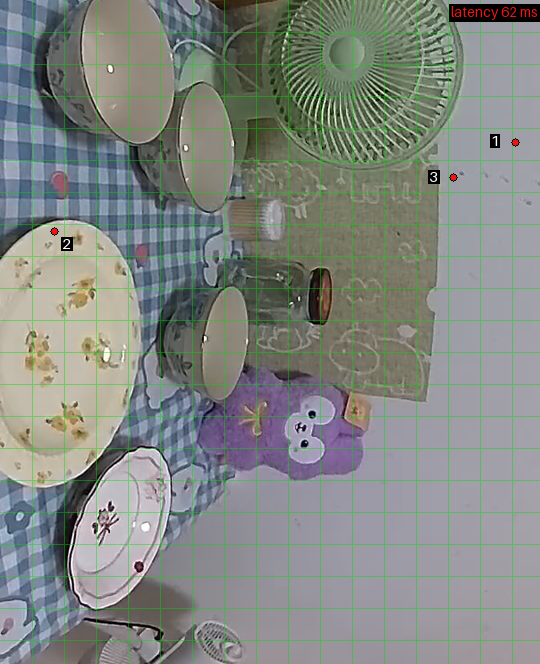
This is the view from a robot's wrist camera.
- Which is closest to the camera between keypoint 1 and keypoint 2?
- keypoint 2
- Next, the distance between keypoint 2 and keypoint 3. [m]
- 0.521 m
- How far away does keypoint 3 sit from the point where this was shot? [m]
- 0.676 m
